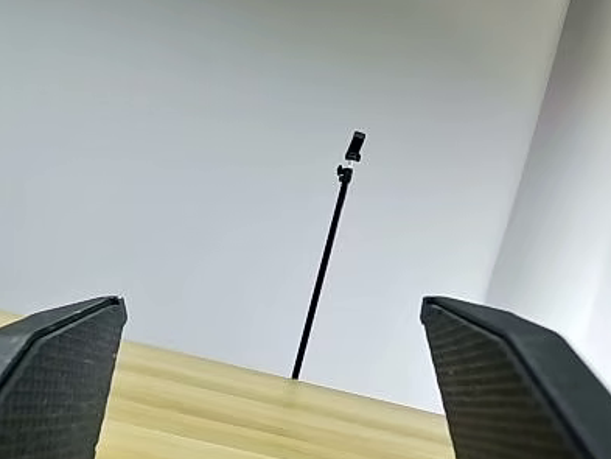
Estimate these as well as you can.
### does point (8,419) sit further than 3 cm away from the lens
A) No B) Yes
B) Yes

### What is the depth value of point (507,336)?
A) 19 cm B) 11 cm C) 7 cm
C) 7 cm

### Find the depth of point (33,346).
A) 9 cm B) 7 cm
B) 7 cm

### How far is point (507,336) away from point (53,321)?
A) 14 cm B) 7 cm
B) 7 cm

### What is the depth value of point (502,361)?
A) 11 cm B) 7 cm
B) 7 cm

### Quick one: depth of point (53,321)?
A) 7 cm B) 3 cm C) 15 cm
A) 7 cm

### what is distance of point (524,453) to the camera
A) 6 cm B) 13 cm
A) 6 cm

